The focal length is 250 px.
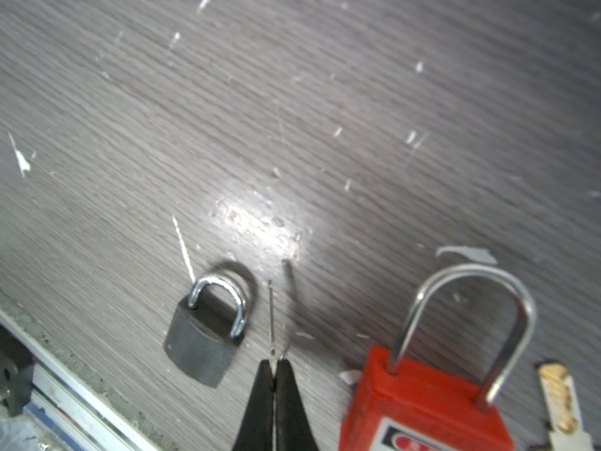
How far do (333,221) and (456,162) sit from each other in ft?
0.127

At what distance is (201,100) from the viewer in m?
0.089

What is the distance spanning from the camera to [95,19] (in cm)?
9.0

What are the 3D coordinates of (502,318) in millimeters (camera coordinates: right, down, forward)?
(62, 27, 86)

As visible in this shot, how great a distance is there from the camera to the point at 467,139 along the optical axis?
2.98 inches

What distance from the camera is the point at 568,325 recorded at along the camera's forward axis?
0.270 ft

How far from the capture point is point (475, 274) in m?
0.082

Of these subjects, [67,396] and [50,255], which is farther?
[67,396]

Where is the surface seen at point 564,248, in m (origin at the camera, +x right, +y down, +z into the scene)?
(0.072, 0.006, 0.078)

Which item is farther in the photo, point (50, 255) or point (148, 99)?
point (50, 255)

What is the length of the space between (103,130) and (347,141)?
103 millimetres

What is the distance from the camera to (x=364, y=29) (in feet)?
0.243

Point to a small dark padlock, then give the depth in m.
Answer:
[203,338], 0.101 m

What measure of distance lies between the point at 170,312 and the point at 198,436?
0.075 meters

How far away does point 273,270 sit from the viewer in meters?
0.100

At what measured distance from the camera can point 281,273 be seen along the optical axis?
99 millimetres

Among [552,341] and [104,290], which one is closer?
[552,341]

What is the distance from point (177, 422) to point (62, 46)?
0.185 m

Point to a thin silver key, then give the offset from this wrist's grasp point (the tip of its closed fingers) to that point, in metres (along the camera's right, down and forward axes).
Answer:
(271, 318), offset (-0.001, -0.016, 0.008)
